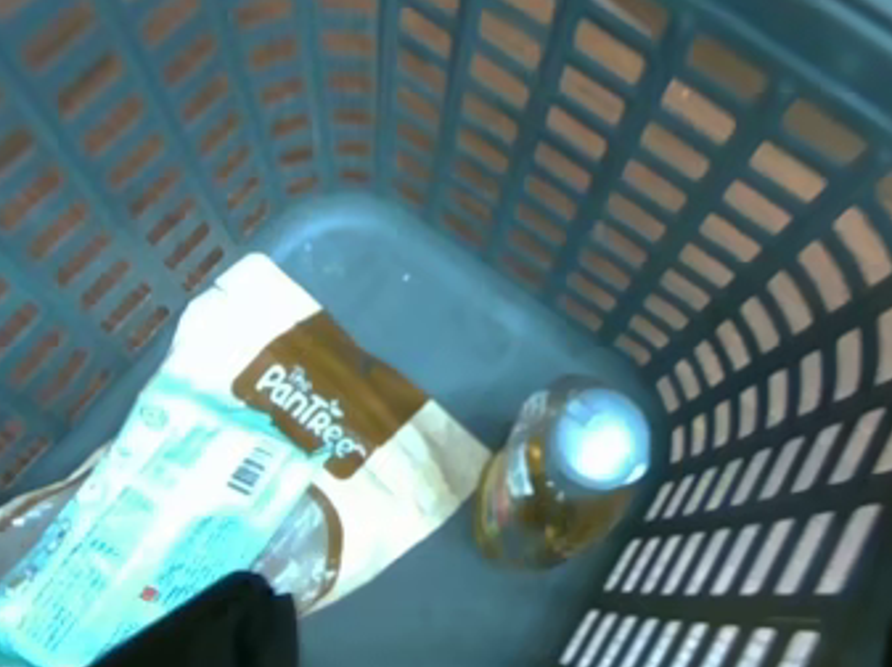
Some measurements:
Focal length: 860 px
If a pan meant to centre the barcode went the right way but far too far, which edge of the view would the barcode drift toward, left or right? right
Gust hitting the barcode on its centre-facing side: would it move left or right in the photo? left
